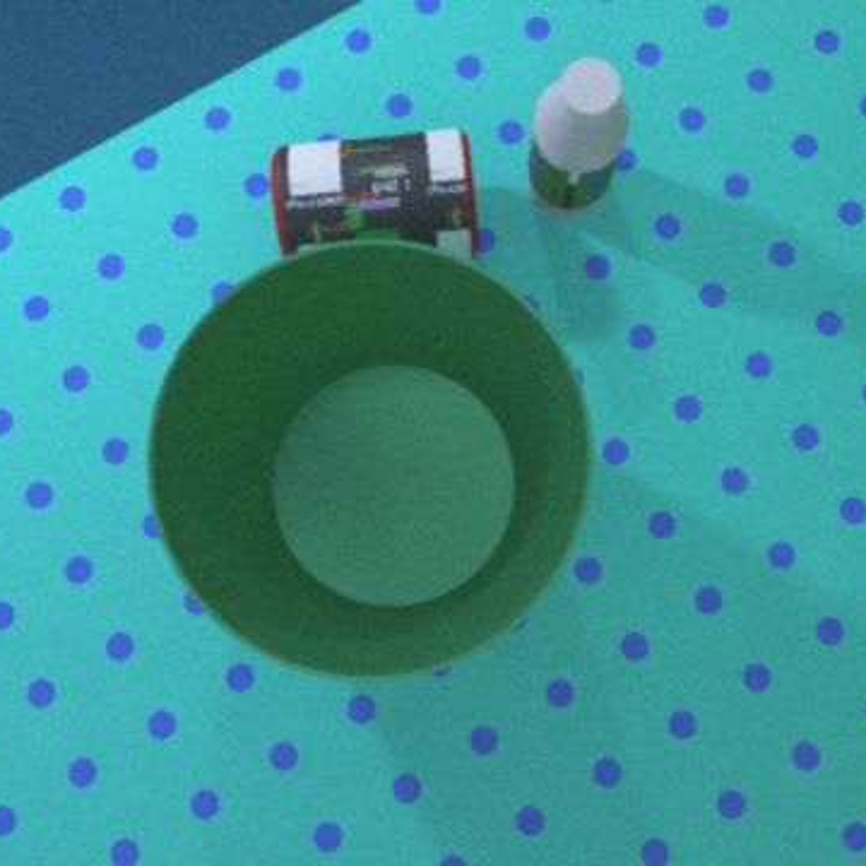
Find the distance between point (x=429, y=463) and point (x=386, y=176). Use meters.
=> Roughly 0.16 m
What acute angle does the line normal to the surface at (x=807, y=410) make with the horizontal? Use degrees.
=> Roughly 90°
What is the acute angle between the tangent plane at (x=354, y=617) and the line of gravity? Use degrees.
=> Roughly 15°
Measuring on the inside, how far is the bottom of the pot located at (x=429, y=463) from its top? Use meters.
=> Roughly 0.14 m
